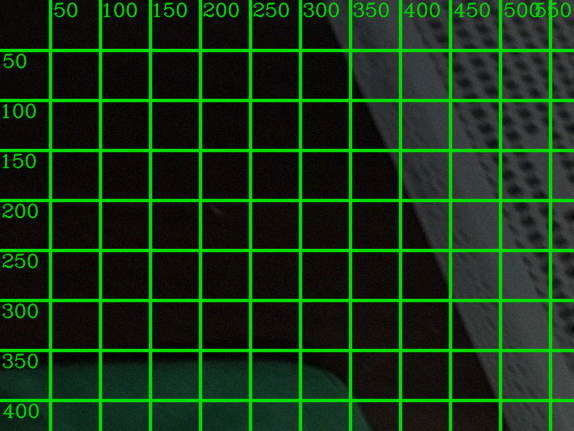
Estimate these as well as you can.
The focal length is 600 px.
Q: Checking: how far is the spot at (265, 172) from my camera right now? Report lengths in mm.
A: The picture puts the spot at (265, 172) at a depth of 284 millimetres.
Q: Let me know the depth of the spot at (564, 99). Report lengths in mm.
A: The picture puts the spot at (564, 99) at a depth of 340 millimetres.
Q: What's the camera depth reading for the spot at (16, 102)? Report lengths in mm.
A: The spot at (16, 102) is at a depth of 257 millimetres.
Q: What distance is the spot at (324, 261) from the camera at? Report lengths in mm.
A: Seen from the camera, the spot at (324, 261) lies at a depth of 283 millimetres.
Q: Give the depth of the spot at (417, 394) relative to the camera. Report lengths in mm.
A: The scene depth at the spot at (417, 394) is 281 millimetres.
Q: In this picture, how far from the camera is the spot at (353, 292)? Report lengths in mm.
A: Relative to the camera, the spot at (353, 292) sits at a depth of 284 millimetres.
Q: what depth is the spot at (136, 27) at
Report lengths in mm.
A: Along the camera's viewing axis, the spot at (136, 27) is 281 millimetres out.
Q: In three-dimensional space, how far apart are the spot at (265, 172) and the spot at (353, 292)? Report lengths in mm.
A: Taking depth into account, the spot at (265, 172) and the spot at (353, 292) are 70 millimetres apart.
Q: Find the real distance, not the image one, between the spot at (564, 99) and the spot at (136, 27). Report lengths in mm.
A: The actual distance between the spot at (564, 99) and the spot at (136, 27) is close to 255 millimetres.
